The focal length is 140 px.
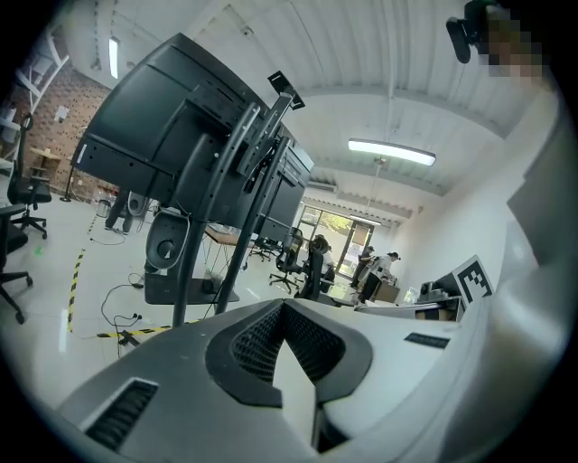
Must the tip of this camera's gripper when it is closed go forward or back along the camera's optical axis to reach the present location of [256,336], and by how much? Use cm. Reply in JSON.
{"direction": "back", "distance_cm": 3.9}

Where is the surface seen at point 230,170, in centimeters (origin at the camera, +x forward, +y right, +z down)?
(54.1, -23.9, -24.6)

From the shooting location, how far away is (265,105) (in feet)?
2.03

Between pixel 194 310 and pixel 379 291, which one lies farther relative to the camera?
pixel 379 291

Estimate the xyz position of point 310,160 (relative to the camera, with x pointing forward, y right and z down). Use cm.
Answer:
(104.5, 19.8, -55.0)

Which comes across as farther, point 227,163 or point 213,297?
point 213,297

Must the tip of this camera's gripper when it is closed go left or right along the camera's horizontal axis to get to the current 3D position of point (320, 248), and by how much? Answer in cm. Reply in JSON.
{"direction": "right", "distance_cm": 36.0}

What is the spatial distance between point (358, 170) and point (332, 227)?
235.9cm

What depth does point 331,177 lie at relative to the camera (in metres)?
3.81

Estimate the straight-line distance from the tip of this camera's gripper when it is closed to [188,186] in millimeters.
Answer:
540

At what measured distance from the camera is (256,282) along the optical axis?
2416 millimetres

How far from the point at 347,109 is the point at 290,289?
3.22 metres

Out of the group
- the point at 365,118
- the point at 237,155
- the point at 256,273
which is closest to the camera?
the point at 237,155

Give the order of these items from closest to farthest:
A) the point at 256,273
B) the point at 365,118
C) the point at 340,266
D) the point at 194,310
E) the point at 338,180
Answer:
1. the point at 194,310
2. the point at 365,118
3. the point at 256,273
4. the point at 338,180
5. the point at 340,266

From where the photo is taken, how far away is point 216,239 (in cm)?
135.0

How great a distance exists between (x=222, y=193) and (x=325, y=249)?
3.786ft

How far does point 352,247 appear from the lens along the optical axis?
442.3 centimetres

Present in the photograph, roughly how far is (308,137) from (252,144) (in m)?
2.54

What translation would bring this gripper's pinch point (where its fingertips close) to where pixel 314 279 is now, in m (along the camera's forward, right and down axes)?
(1.226, 0.286, 0.487)

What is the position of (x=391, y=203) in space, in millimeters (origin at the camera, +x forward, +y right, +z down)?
(3707, 3377, -755)

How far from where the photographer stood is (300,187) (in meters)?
0.98

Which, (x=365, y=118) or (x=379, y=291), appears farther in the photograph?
(x=379, y=291)

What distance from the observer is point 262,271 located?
3077 mm

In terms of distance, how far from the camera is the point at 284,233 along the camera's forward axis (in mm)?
942

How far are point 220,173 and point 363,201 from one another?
4690 millimetres

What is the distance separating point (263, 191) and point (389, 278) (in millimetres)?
4223

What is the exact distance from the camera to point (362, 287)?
3308 mm
